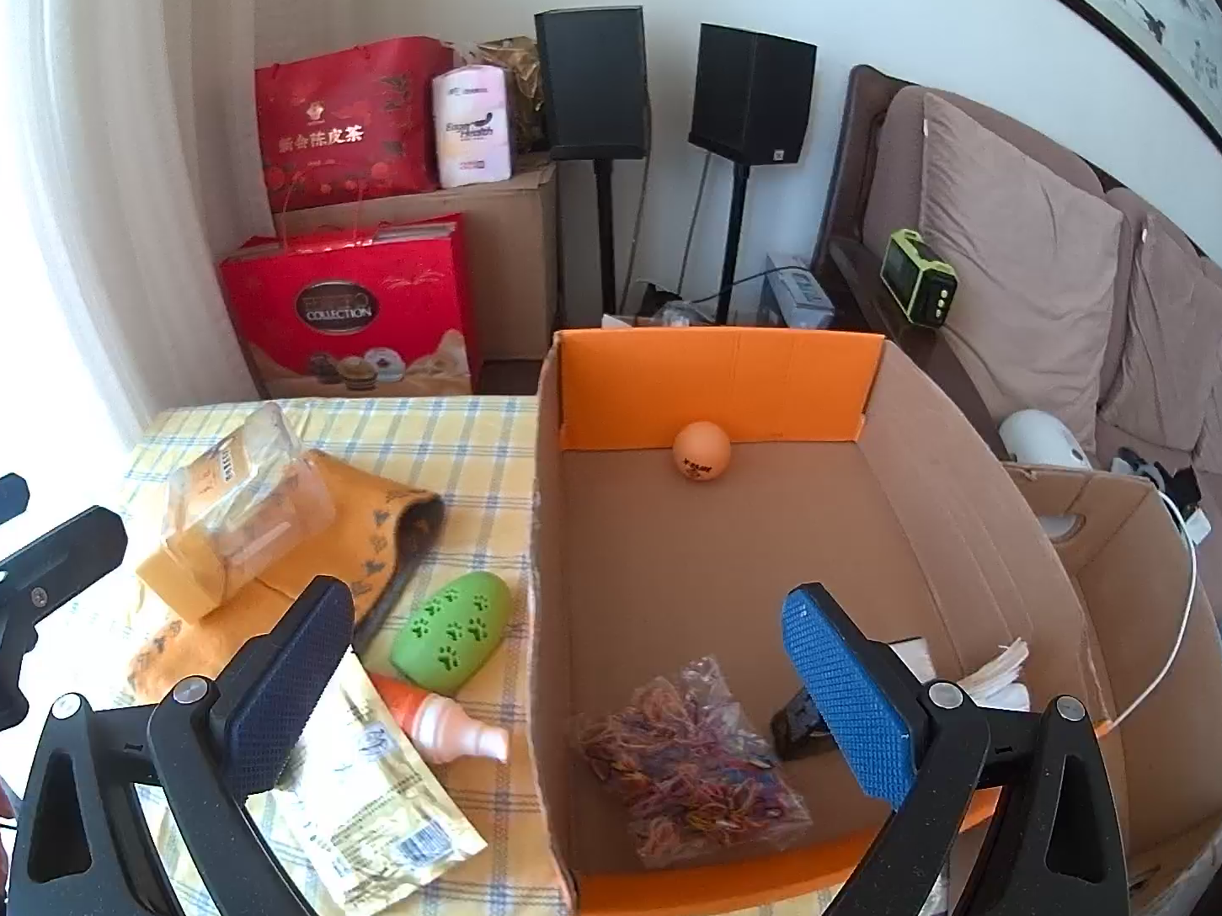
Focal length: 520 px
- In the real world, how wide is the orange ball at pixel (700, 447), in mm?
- 39 mm
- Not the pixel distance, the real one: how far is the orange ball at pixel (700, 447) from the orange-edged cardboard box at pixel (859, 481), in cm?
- 13 cm
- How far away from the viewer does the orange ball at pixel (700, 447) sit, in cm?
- 33 cm
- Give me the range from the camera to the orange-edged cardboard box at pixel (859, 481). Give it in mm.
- 333 mm
